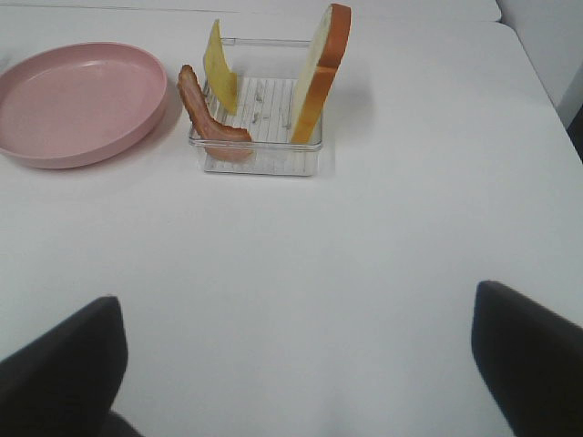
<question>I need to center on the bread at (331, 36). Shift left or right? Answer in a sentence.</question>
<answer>With the gripper as reference, the bread at (331, 36) sits to the right.</answer>
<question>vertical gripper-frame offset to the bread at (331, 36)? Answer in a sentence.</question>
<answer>To bring the jaws onto the bread at (331, 36) vertically in the wrist view, the gripper should travel 6.4 centimeters up.</answer>
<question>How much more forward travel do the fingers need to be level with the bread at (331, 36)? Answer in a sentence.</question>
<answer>In the gripper's forward direction, the gap from the tips to the bread at (331, 36) measures 34.1 centimeters.</answer>
